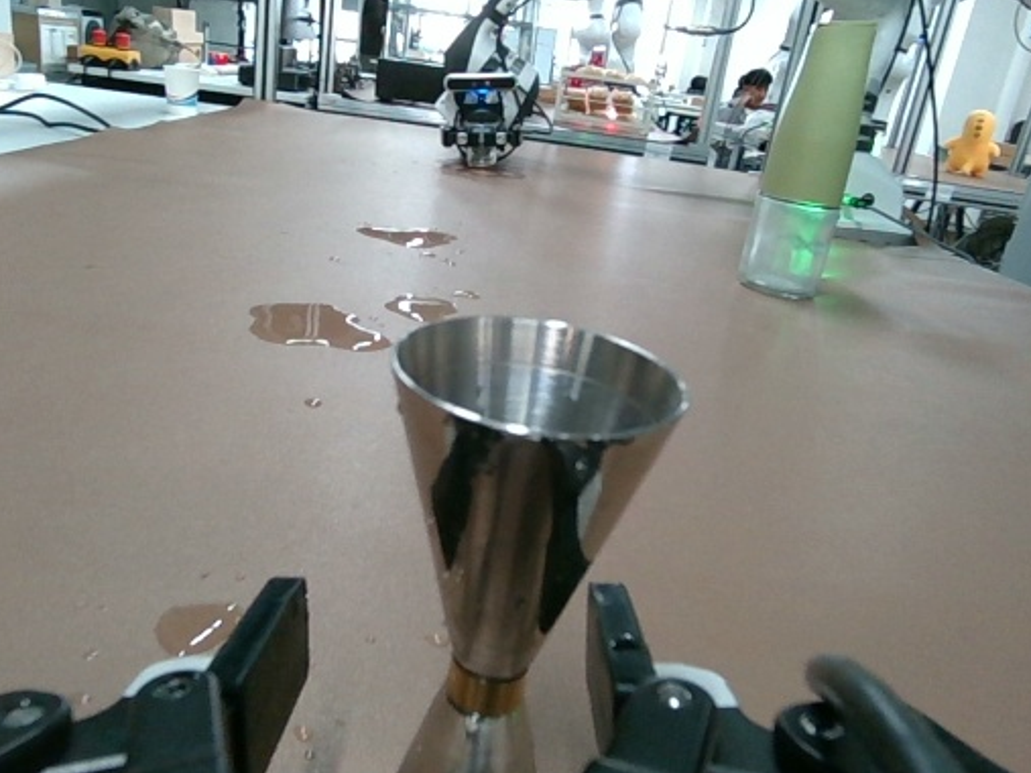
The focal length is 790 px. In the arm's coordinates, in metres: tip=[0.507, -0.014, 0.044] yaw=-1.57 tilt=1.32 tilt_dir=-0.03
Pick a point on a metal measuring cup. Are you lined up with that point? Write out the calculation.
Metal measuring cup: at (535, 481)
Where the gripper would land if it went straight down: (444, 642)
Gap right in the image: about 0.009 m
Gap up in the image: about -0.034 m (as if seen from straight overhead; perspective puts the point's pixel above the landing spot)
Image right, in the arm's axes = (cos(yaw), sin(yaw)) = (cos(-1.57), sin(-1.57)) = (0.001, -1.000)
Image up, in the arm's axes = (-sin(yaw), cos(yaw)) = (1.000, 0.001)
Move = gap right * image right + gap up * image up = 0.009 * (0.001, -1.000) + (-0.034) * (1.000, 0.001) = (-0.034, -0.009) m
New position = tip + move = (0.507, -0.014) + (-0.034, -0.009) = (0.473, -0.023) m
Length of the move = sqrt((-0.034)^2 + (-0.009)^2) = 0.035 m
Lined up (within 0.02 m)? 0.035 >= 0.02, so no
